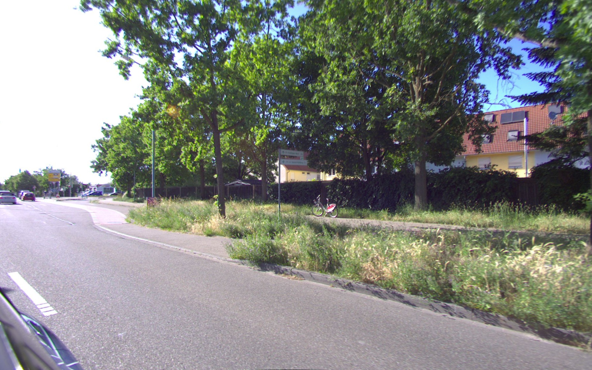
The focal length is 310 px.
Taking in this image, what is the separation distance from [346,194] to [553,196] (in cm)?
1110

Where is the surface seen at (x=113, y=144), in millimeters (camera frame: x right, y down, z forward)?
(-23110, -5004, 40006)

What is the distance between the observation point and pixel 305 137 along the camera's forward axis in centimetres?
1905

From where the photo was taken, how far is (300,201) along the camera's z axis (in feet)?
80.2

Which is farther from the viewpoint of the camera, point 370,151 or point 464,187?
point 370,151

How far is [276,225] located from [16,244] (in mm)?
7897

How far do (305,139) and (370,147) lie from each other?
5.46 metres

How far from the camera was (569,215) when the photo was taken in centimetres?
1245

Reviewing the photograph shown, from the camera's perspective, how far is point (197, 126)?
13.6 meters

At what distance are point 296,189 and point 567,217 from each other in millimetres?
16340

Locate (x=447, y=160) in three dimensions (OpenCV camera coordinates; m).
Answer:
(8.80, -1.27, 17.32)

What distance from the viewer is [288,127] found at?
14.4 m

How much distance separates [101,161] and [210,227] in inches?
1733

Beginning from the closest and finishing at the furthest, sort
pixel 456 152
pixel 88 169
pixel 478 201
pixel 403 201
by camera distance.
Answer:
pixel 478 201
pixel 403 201
pixel 456 152
pixel 88 169

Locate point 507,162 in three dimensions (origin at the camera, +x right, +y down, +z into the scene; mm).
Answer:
(22755, -2151, 32378)

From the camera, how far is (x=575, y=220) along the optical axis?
34.6 ft

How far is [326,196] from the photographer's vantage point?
76.3ft

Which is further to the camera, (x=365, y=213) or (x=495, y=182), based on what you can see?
(x=365, y=213)

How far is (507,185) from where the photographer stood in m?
15.2

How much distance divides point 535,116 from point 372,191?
26.9 m

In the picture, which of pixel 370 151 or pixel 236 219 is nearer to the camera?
pixel 236 219

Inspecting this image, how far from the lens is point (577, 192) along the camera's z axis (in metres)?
13.7

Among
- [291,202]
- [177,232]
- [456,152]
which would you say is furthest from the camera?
[291,202]
